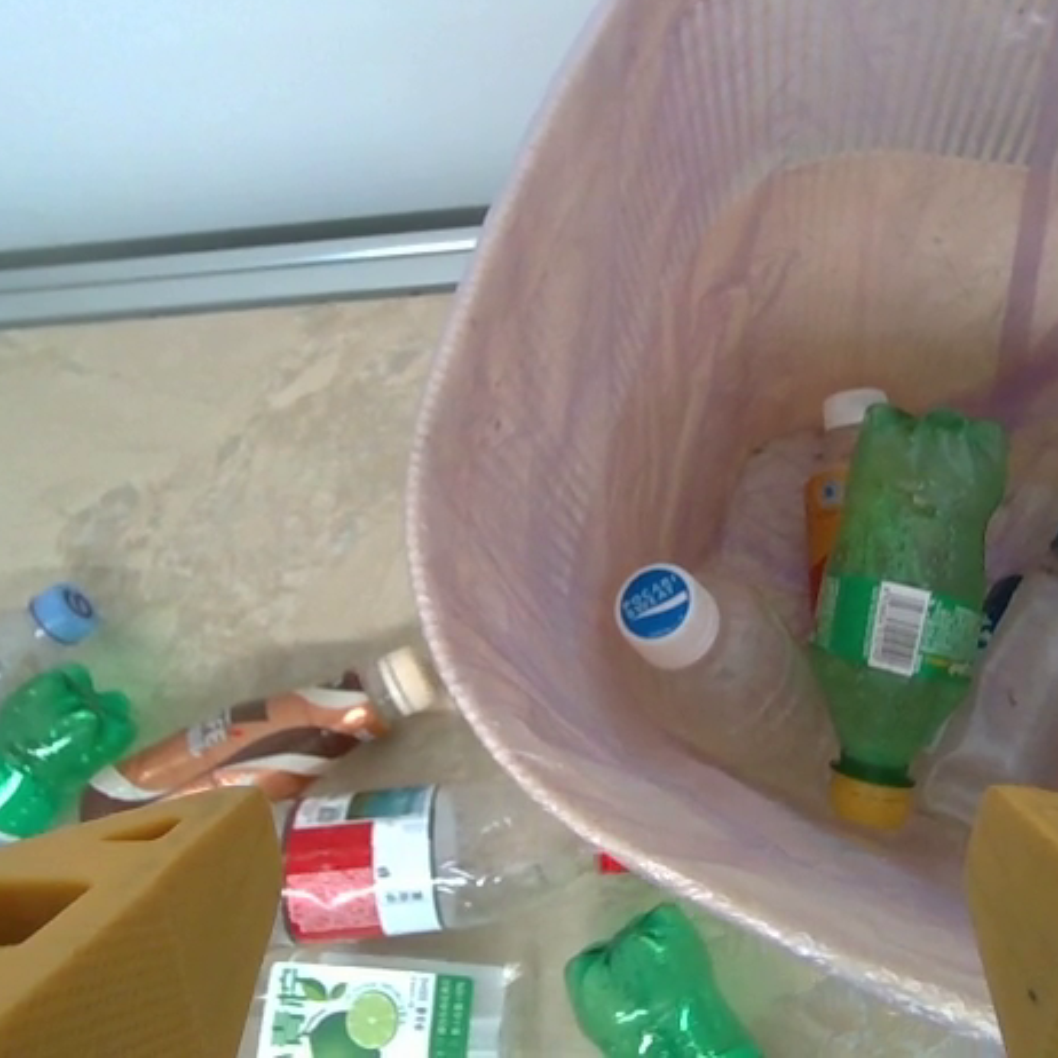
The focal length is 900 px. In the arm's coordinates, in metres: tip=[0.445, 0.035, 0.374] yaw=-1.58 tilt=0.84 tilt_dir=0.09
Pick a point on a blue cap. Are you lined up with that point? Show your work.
Blue cap: pixel (667, 612)
Going straight down, the gripper lands at: (665, 835)
Error right in the picture ≈ -0.008 m
Error up in the picture ≈ 0.069 m
Picture right, in the arm's axes = (cos(yaw), sin(yaw)) = (cos(-1.58), sin(-1.58)) = (-0.009, -1.000)
Picture up, in the arm's axes = (-sin(yaw), cos(yaw)) = (1.000, -0.009)
Move = error right × picture right + error up × picture up = -0.008 × (-0.009, -1.000) + 0.069 × (1.000, -0.009) = (0.069, 0.007) m
New position = tip + move = (0.445, 0.035) + (0.069, 0.007) = (0.514, 0.042) m
Length of the move = √(0.069² + 0.007²) = 0.069 m
Lined up (within 0.02 m)? 0.069 ≥ 0.02, so no
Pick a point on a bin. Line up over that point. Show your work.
Bin: pixel (488, 395)
Going straight down, the gripper lands at: (665, 835)
Error right in the picture ≈ -0.038 m
Error up in the picture ≈ 0.090 m
Picture right, in the arm's axes = (cos(yaw), sin(yaw)) = (cos(-1.58), sin(-1.58)) = (-0.009, -1.000)
Picture up, in the arm's axes = (-sin(yaw), cos(yaw)) = (1.000, -0.009)
Move = error right × picture right + error up × picture up = -0.038 × (-0.009, -1.000) + 0.090 × (1.000, -0.009) = (0.090, 0.037) m
New position = tip + move = (0.445, 0.035) + (0.090, 0.037) = (0.535, 0.072) m
Length of the move = √(0.090² + 0.037²) = 0.097 m
Already lined up (within 0.02 m)? 0.097 ≥ 0.02, so no
